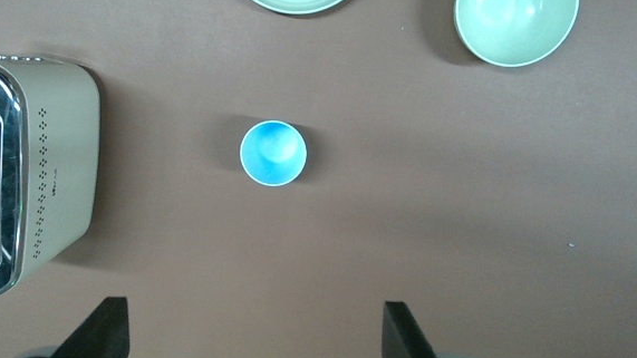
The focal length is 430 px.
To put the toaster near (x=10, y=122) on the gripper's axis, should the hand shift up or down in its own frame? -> Up.
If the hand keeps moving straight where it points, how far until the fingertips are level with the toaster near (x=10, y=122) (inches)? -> 9.9 inches.
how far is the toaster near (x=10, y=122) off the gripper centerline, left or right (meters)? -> Left 0.251 meters.
